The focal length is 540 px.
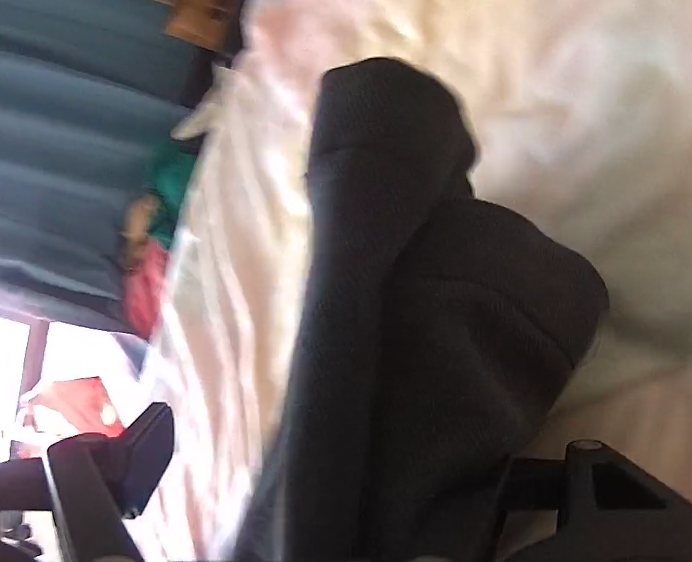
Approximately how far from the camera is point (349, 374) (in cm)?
8.7

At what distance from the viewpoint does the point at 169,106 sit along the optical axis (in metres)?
1.535

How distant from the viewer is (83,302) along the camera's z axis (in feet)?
4.473

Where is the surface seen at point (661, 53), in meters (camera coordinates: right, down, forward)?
(0.108, -0.075, 0.149)

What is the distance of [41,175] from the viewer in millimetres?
1425

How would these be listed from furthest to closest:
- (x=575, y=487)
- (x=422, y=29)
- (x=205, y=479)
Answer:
1. (x=205, y=479)
2. (x=422, y=29)
3. (x=575, y=487)

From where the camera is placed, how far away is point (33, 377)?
162.4 centimetres

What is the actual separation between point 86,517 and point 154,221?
127.5cm

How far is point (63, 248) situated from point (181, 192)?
1.750ft

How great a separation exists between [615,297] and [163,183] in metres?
1.173

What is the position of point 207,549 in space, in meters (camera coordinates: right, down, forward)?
(-0.109, 0.223, 0.400)

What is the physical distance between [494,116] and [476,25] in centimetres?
6.2

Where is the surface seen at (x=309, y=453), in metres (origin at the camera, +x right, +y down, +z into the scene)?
(-0.005, 0.027, 0.083)

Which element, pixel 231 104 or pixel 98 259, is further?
pixel 98 259

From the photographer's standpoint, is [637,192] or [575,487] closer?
[575,487]

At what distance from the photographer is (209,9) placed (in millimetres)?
1370

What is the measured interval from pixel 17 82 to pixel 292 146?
4.558 feet

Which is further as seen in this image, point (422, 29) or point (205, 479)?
point (205, 479)

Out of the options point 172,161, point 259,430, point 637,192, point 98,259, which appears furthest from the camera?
point 98,259

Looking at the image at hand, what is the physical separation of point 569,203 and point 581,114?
36 millimetres

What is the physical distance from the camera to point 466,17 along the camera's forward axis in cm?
26.7

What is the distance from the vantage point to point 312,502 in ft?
0.268

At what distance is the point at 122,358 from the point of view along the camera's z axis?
135.2cm
